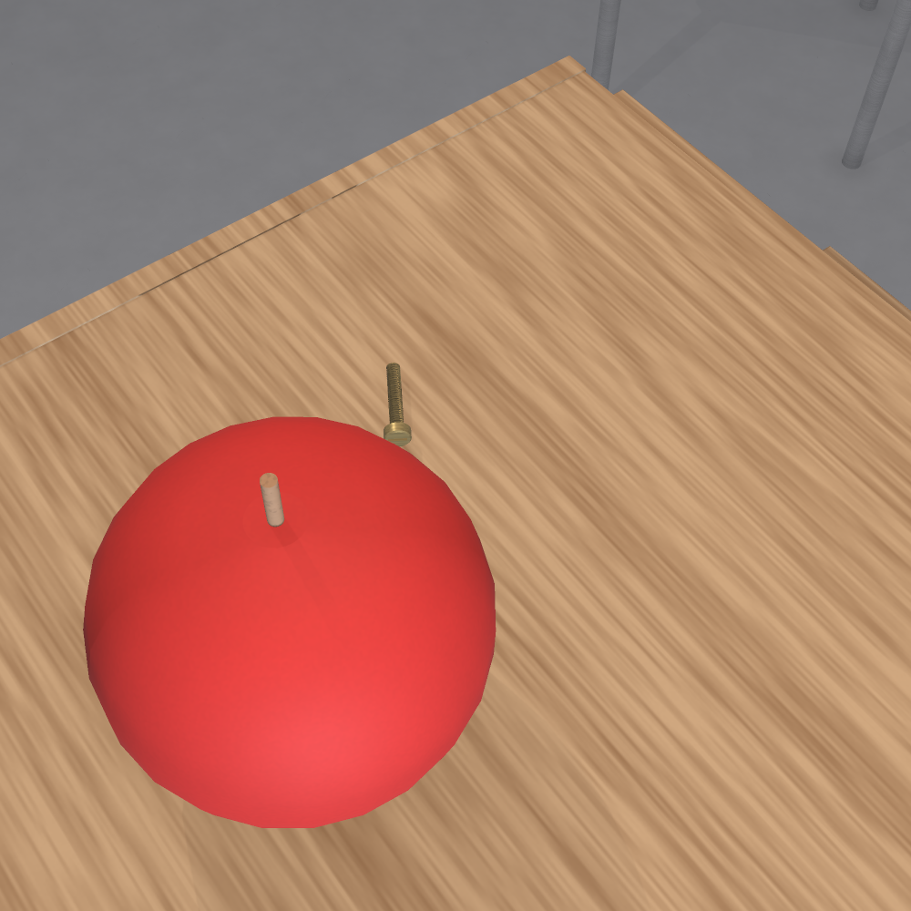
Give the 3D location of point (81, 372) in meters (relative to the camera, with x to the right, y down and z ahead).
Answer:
(-0.080, -0.018, 0.279)

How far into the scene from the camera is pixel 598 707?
0.237 meters

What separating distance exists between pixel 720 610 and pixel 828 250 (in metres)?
0.297

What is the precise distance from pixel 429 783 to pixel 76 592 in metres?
0.077

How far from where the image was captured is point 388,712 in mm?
186

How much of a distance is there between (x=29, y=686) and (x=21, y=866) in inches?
1.30

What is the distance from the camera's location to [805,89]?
6.539 feet

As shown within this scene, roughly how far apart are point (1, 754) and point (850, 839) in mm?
148

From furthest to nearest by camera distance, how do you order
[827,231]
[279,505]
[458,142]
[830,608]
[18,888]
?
[827,231], [458,142], [830,608], [18,888], [279,505]

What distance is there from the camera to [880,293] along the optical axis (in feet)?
1.623

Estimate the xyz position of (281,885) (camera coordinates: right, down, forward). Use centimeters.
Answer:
(-2.9, 7.2, 21.8)

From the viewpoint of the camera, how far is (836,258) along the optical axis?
50.5cm

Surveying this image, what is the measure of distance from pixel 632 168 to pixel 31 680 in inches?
7.17

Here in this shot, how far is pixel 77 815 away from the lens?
224 mm

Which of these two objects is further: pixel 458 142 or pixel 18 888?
pixel 458 142

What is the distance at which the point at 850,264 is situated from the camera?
1.650 ft

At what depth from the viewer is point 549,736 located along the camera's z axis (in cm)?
23.3

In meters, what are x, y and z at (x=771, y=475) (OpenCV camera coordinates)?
(0.064, 0.004, 0.266)

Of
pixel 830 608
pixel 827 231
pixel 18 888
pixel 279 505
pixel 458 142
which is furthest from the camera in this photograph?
pixel 827 231

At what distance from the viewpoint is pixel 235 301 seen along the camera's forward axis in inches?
11.44

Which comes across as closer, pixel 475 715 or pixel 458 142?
pixel 475 715

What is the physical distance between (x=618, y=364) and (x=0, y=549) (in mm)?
133
